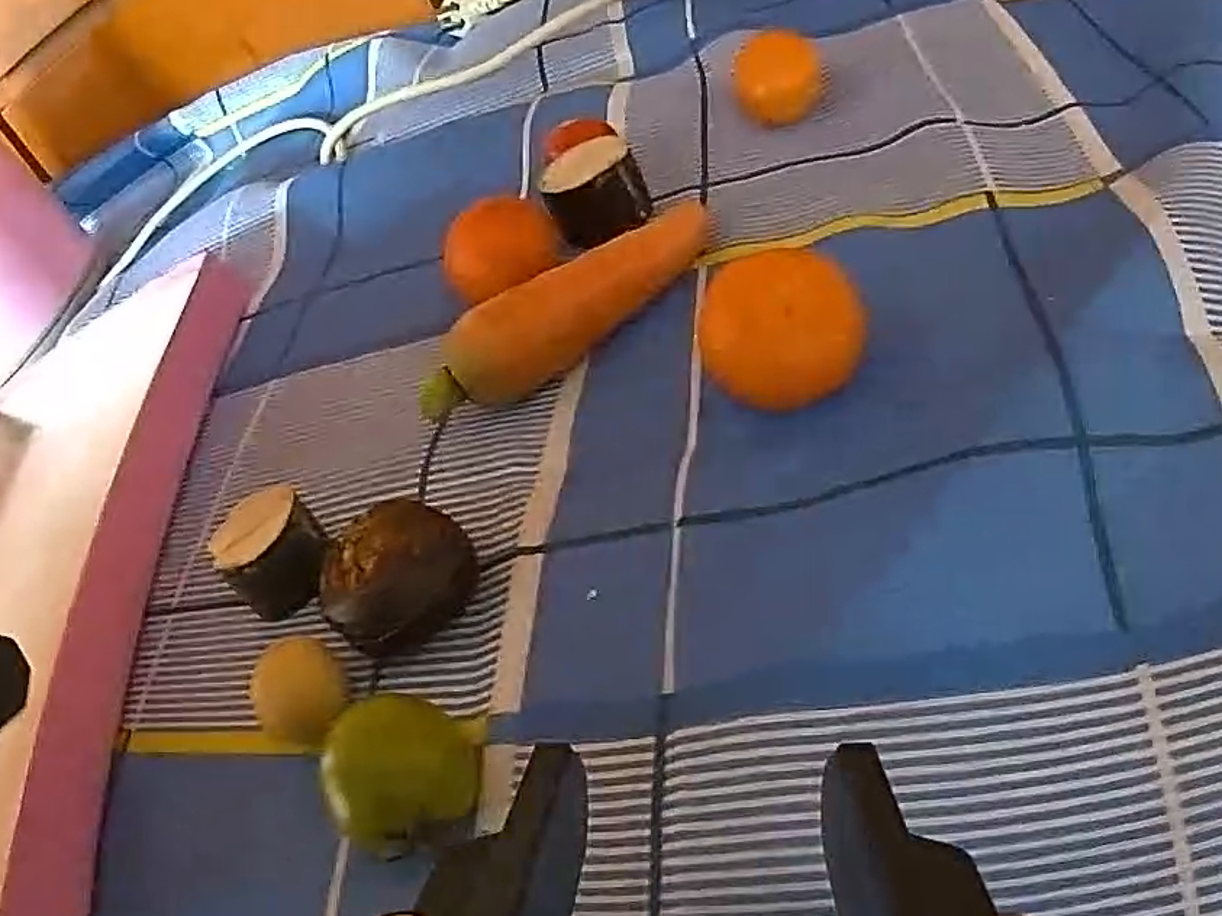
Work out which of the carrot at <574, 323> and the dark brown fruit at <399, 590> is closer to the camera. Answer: The dark brown fruit is the nearer one.
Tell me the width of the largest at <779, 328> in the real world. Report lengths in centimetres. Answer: I'd estimate 4.1 cm.
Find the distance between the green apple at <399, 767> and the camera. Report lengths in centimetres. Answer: 16.1 cm or so.
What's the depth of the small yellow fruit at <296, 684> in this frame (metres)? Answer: 0.190 m.
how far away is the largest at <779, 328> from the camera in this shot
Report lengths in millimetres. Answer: 200 mm from the camera.
